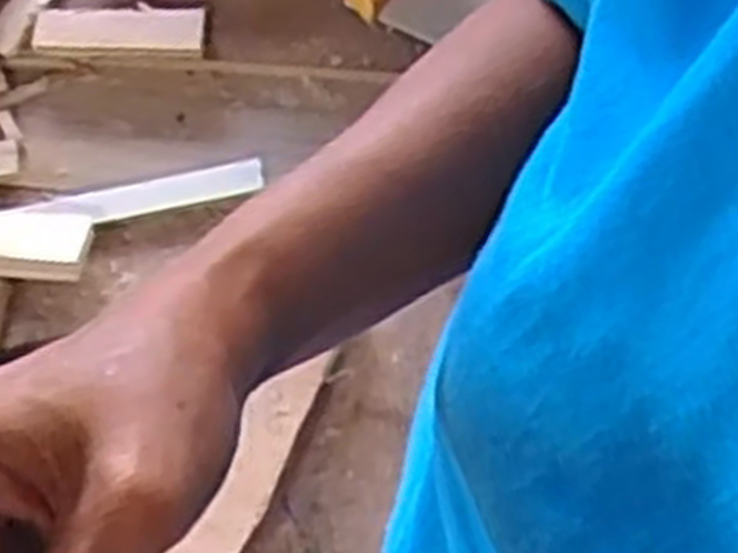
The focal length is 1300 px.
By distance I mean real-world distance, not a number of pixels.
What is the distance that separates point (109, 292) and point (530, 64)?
0.271 m

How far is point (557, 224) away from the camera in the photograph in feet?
0.988

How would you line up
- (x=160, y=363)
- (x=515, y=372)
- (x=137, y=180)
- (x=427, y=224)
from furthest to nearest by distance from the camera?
(x=137, y=180) > (x=427, y=224) > (x=515, y=372) > (x=160, y=363)

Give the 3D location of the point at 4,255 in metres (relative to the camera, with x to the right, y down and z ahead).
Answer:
(-0.161, -0.009, 0.563)

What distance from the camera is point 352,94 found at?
606 millimetres

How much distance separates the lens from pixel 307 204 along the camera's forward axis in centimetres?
32.6

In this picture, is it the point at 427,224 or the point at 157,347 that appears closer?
the point at 157,347

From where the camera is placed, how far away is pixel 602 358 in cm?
28.5

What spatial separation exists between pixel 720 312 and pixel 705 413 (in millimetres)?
22

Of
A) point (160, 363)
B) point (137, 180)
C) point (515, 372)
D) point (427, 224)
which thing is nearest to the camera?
point (160, 363)

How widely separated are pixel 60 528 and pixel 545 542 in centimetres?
11.0

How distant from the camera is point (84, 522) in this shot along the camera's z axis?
0.823 ft

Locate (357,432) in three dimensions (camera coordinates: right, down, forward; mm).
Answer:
(-5, 65, 547)

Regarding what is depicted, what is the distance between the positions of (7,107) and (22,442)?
38.4 cm

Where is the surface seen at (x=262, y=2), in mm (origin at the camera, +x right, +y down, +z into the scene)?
(-52, -133, 621)

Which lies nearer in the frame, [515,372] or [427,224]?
[515,372]

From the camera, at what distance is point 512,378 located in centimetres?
30.3

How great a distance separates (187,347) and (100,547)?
0.048 metres

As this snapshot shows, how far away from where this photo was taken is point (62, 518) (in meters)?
0.259

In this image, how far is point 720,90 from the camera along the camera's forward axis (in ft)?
0.844

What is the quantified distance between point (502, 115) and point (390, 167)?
0.041m

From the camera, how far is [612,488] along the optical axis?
0.286 metres
